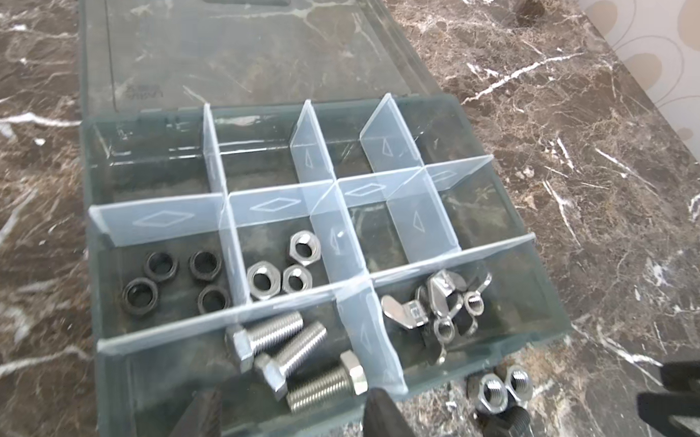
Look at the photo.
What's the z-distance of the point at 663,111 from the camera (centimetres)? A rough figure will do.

About 63 centimetres from the camera.

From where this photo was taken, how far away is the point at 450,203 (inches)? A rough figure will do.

It's about 13 inches away.

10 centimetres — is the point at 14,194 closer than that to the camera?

no

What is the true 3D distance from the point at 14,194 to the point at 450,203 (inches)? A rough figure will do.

About 14 inches apart.

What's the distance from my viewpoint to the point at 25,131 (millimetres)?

I'd say 210 millimetres.

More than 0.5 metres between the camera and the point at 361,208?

no

